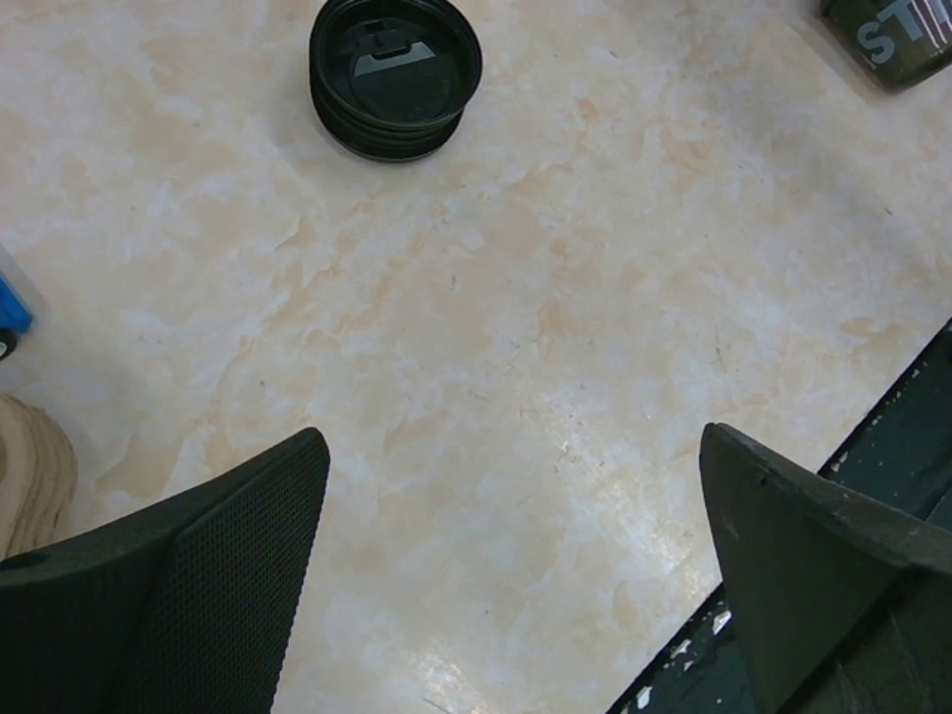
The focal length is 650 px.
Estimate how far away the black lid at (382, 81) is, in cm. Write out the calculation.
Real size: about 9.1 cm
Edge pixels: (310, 81), (478, 81)
Apparent size = 478 - 310 = 168 px
Distance from the camera = focal length * real size / apparent size = 650 * 9.1 / 168 = 35.2 cm
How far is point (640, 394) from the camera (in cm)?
38.5
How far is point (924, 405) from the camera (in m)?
0.426
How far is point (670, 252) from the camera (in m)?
0.422
